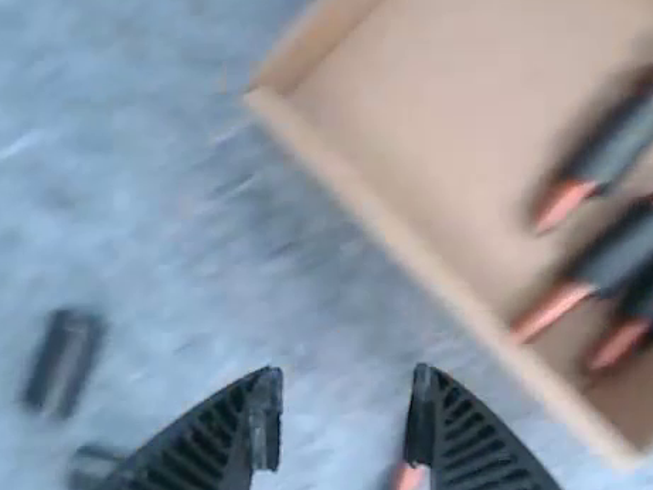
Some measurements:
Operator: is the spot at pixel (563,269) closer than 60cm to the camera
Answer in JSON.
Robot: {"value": true}
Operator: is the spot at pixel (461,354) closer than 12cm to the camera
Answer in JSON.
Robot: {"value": false}
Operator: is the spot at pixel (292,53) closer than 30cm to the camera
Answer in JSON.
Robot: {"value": true}
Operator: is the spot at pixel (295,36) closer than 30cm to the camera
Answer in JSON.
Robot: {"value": true}
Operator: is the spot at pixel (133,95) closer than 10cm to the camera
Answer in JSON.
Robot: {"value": false}
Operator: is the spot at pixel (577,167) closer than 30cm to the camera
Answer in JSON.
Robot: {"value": true}
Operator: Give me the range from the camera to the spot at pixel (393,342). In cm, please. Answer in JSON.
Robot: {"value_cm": 22.5}
